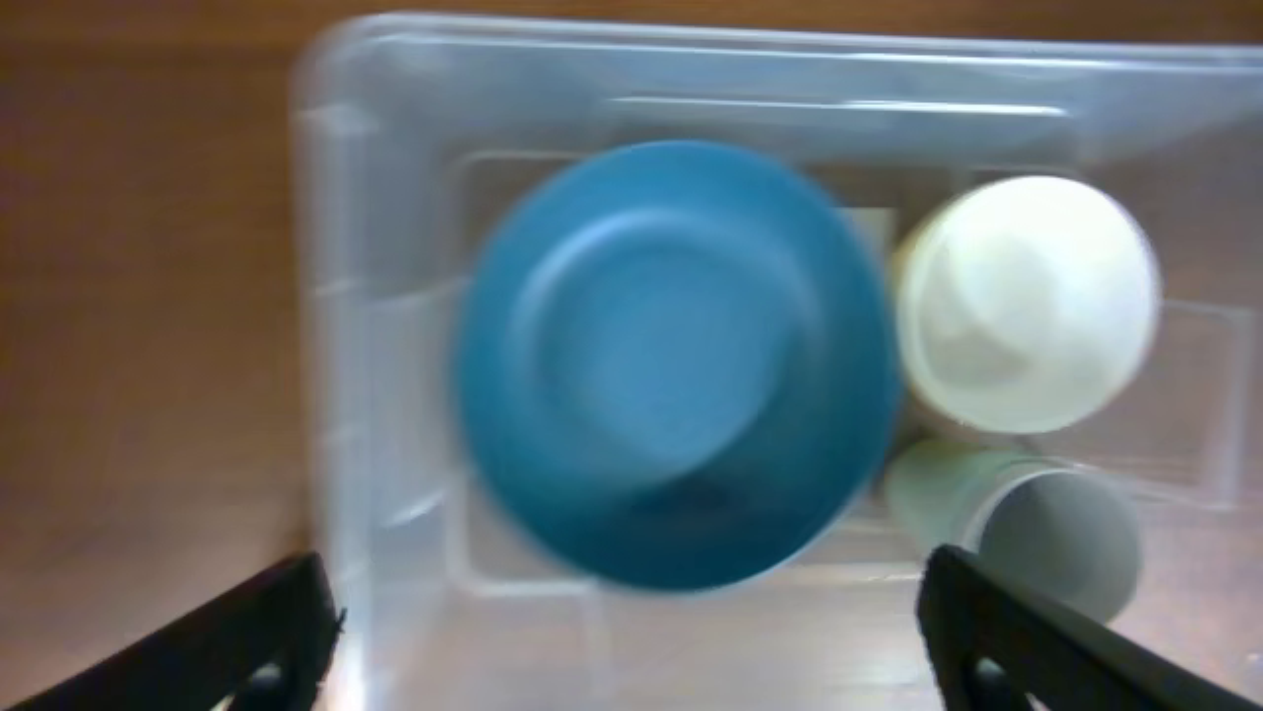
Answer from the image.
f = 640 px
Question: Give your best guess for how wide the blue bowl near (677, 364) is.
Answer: 19.9 cm

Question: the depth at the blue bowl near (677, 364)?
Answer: 33.4 cm

